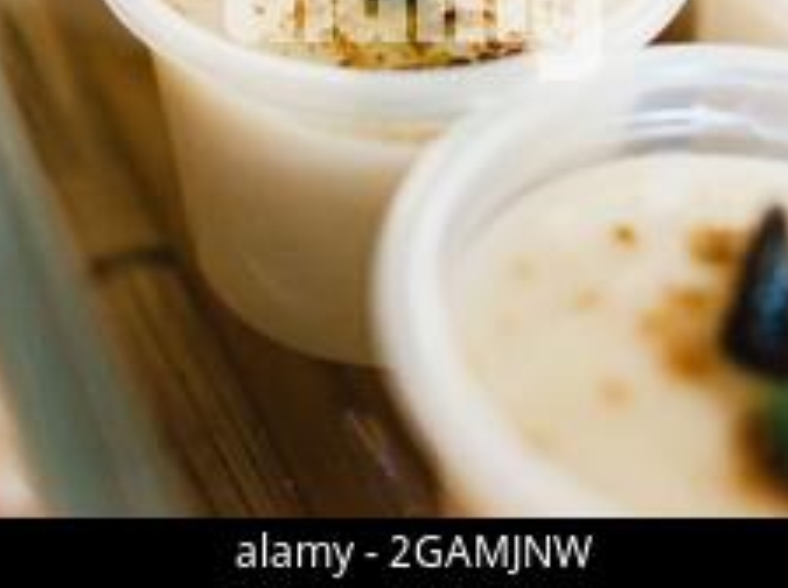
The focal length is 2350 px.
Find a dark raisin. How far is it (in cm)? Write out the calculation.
Position in the image: (768, 306)
Endpoints: (765, 376), (772, 208)
Size in pixels = √((772 - 765)² + (376 - 208)²) = 168 px
Physical size ≈ 1.6 cm
Distance from the camera = focal length × physical size / size in pixels = 2350 × 1.6 / 168 = 22.4 cm
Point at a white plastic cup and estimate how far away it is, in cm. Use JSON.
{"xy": [351, 124], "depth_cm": 25.4}
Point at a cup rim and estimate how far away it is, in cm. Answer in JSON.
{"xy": [341, 78], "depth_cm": 24.8}
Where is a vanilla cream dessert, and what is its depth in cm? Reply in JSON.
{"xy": [705, 397], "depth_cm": 22.2}
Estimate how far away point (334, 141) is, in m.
0.255
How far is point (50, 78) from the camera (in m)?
0.319
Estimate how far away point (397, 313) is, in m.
0.218
